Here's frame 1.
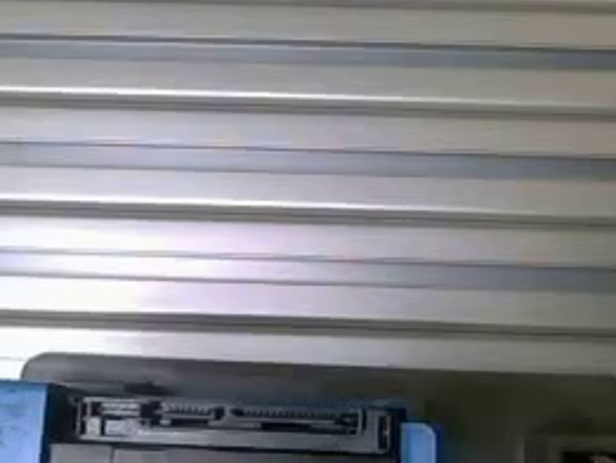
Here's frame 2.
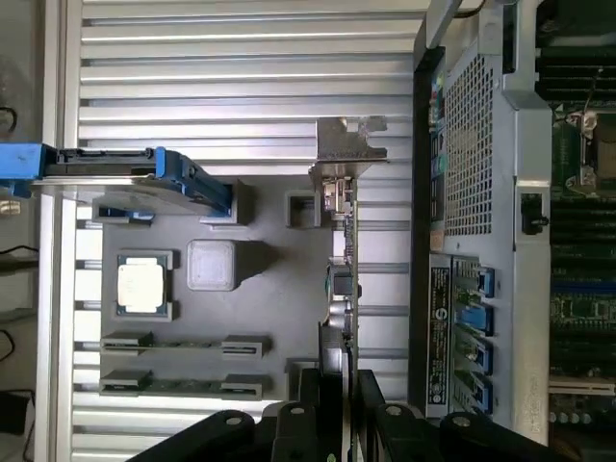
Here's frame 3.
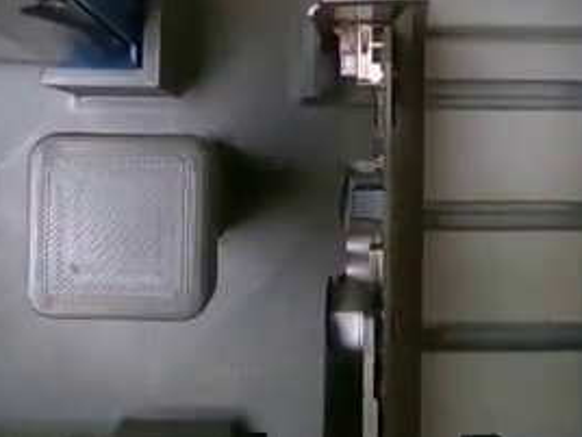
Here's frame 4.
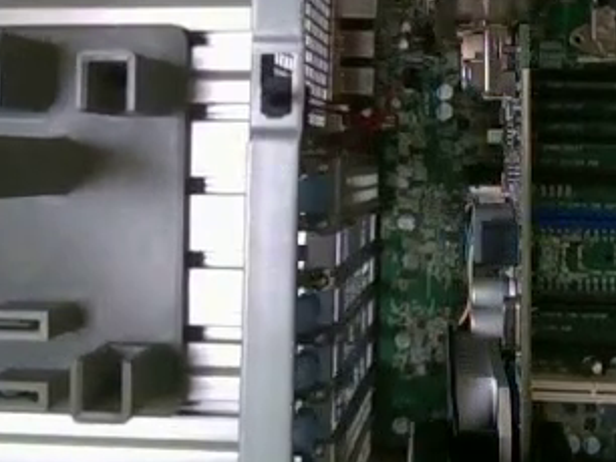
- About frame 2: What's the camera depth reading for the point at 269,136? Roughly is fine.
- approximately 36 centimeters
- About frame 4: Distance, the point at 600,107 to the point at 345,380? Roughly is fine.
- approximately 18 centimeters
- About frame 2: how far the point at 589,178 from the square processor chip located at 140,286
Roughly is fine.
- approximately 40 centimeters
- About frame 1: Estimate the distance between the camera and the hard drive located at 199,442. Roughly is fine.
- approximately 17 centimeters
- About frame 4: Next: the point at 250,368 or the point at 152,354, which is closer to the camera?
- the point at 250,368
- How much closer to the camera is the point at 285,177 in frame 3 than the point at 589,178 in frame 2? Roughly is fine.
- 5 centimeters
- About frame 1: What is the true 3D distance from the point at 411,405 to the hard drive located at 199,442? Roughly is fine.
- approximately 16 centimeters
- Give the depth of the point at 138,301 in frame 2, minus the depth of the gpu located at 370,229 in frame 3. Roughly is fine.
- 14 centimeters
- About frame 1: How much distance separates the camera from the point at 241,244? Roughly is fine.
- approximately 34 centimeters
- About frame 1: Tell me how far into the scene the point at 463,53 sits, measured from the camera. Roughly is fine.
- approximately 35 centimeters
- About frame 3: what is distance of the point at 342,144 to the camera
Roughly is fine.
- approximately 27 centimeters
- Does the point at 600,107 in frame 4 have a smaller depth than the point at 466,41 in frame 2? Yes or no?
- no
